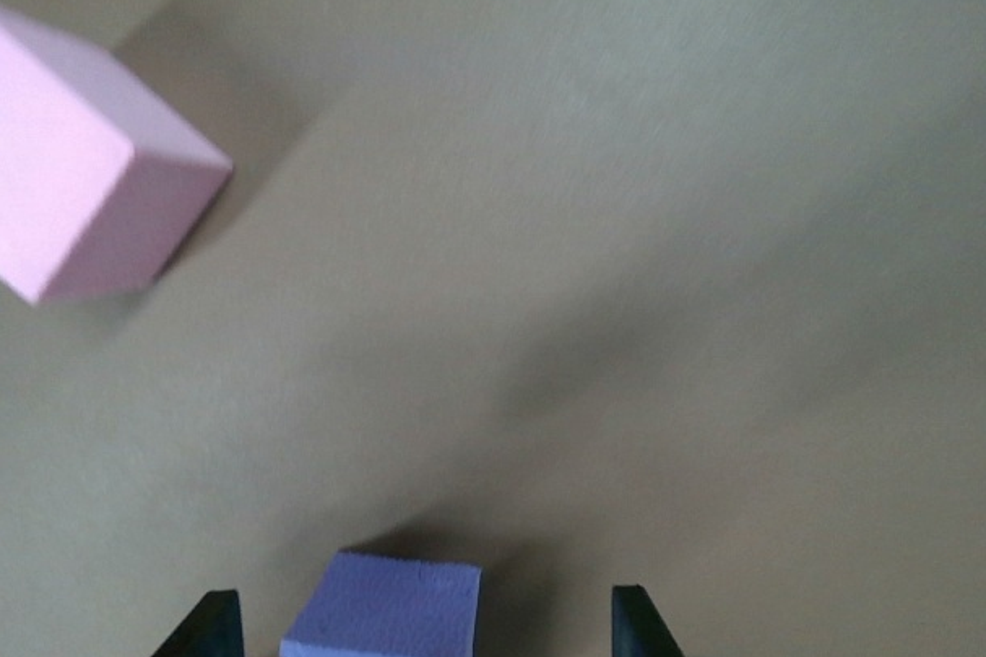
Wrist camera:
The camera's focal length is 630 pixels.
[INFO] gripper move toward the purple block at <377, 652>: left: 1.7 cm / down: 2.9 cm / forward: 2.1 cm
[INFO] Own-frame vertical TCP shift toward the pink block at <78, 178>: up
[INFO] remaining fingertip advance to the pink block at <78, 178>: 1.9 cm
[INFO] the pink block at <78, 178> lateral offset from the jaws: left: 9.6 cm
